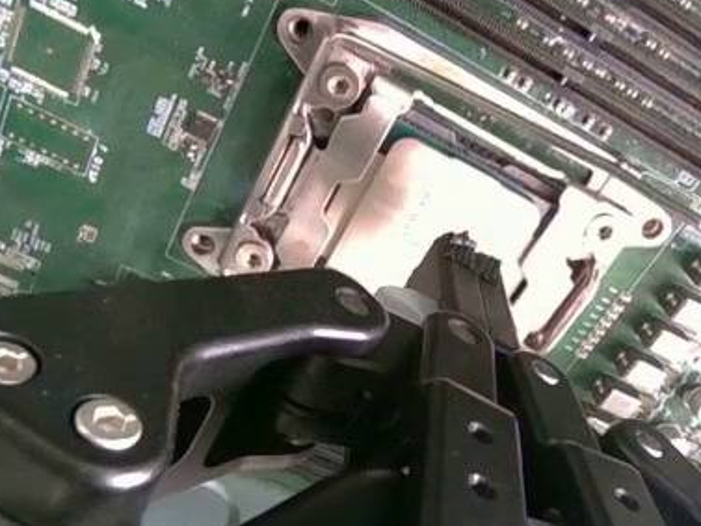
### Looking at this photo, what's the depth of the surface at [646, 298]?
Around 18.5 centimetres.

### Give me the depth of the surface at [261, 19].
Around 16.1 centimetres.

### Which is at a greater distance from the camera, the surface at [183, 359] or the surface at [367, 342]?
The surface at [367, 342].

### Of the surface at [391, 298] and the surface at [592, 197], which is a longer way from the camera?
The surface at [592, 197].

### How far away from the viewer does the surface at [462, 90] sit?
Around 14.9 centimetres.

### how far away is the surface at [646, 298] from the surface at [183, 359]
Around 13.6 centimetres.

